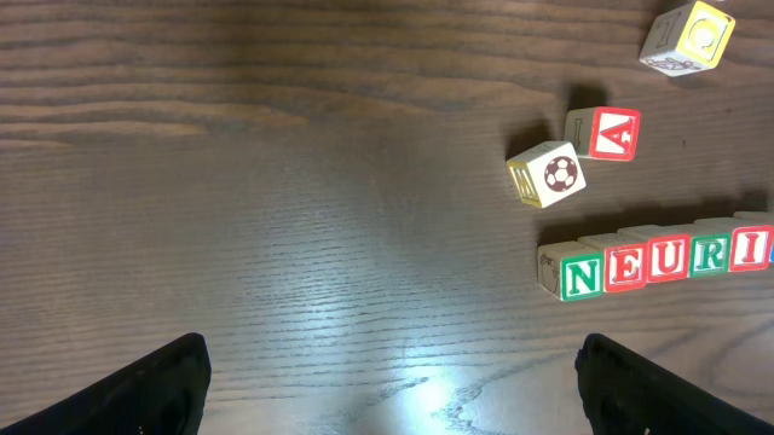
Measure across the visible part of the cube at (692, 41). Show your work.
Actual size ≈ 4.3 cm
Edge pixels: (653, 24), (721, 55)
Apparent size = sqrt((721 - 653)^2 + (55 - 24)^2) = 75 px
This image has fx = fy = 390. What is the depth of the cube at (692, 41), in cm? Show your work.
Distance = focal length * actual size / apparent size = 390 * 4.3 / 75 = 22.4 cm
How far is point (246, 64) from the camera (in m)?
0.228
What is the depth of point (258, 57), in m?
0.229
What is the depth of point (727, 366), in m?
0.309
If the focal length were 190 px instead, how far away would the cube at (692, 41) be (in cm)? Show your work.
Distance = focal length * actual size / apparent size = 190 * 4.3 / 75 = 10.9 cm
